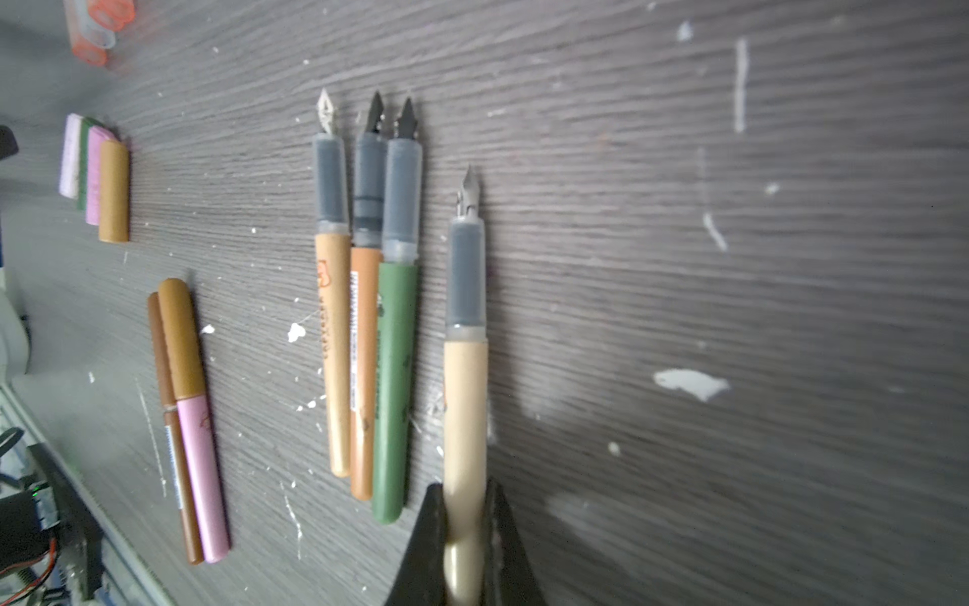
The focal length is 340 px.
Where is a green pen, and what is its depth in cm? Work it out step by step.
Location: (405, 154)
Edges: (389, 523), (404, 105)
Span in pixels = sqrt((404 - 389)**2 + (523 - 105)**2) = 418 px
Physical span ~ 12.3 cm
Distance = focal length * physical span / span in pixels = 340 * 12.3 / 418 = 10.0 cm
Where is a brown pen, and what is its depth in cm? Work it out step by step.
Location: (179, 468)
Edges: (150, 295), (196, 564)
Span in pixels = sqrt((196 - 150)**2 + (564 - 295)**2) = 273 px
Physical span ~ 13.8 cm
Distance = focal length * physical span / span in pixels = 340 * 13.8 / 273 = 17.2 cm
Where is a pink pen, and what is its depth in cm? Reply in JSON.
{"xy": [99, 133], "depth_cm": 21.3}
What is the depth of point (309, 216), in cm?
13.2
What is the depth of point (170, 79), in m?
0.180
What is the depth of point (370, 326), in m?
0.108
